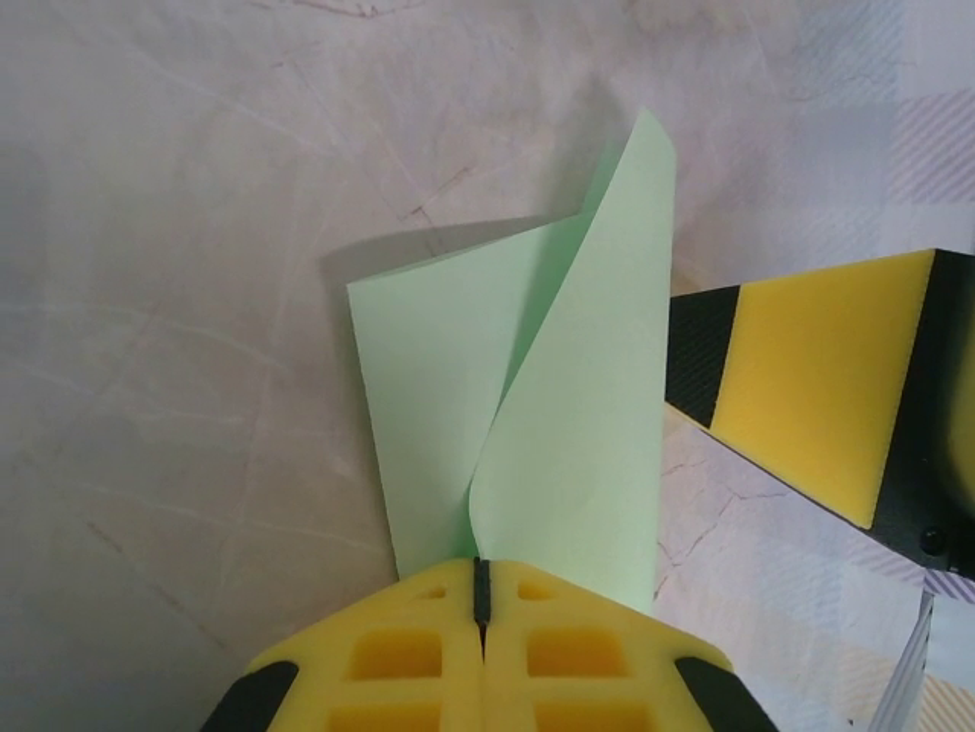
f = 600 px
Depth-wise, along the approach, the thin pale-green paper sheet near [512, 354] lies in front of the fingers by 1.7 centimeters.
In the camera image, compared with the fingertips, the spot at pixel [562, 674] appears lower.
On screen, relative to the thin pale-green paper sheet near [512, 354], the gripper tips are lower.
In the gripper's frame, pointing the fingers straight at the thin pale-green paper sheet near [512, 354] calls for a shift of 0.4 centimeters to the right and 3.3 centimeters up.
